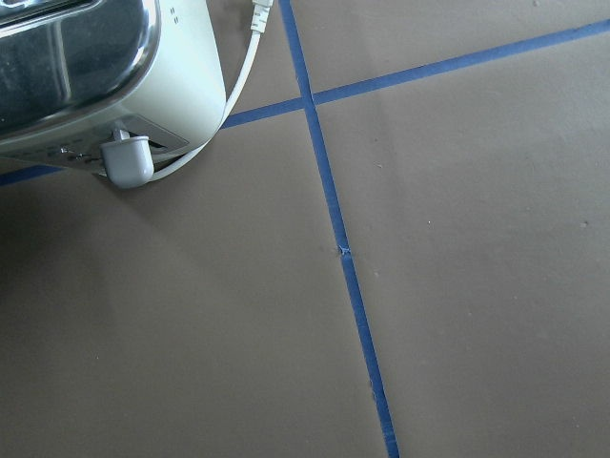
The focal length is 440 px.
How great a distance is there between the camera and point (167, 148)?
1.066 feet

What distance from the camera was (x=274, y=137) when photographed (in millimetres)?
383

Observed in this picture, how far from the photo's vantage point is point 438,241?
1.255ft

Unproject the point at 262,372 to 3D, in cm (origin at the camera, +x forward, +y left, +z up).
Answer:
(39.1, 3.8, -12.4)

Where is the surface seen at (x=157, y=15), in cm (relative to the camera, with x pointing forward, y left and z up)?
(20.9, 7.0, 10.2)

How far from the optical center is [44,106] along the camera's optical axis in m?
0.205

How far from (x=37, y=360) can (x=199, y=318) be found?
15.2 cm

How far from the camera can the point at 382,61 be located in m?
0.378

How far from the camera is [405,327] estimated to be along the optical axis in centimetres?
38.6

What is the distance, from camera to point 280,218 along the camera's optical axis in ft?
1.265

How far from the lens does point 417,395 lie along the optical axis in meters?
0.388

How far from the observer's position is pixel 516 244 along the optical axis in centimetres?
38.1

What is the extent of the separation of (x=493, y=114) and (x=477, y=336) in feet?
0.625

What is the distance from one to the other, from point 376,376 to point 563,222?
0.208 meters

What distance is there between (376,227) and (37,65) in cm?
26.8

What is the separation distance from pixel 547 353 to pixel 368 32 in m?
0.316

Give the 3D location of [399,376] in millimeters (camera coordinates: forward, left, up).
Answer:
(388, -82, -126)
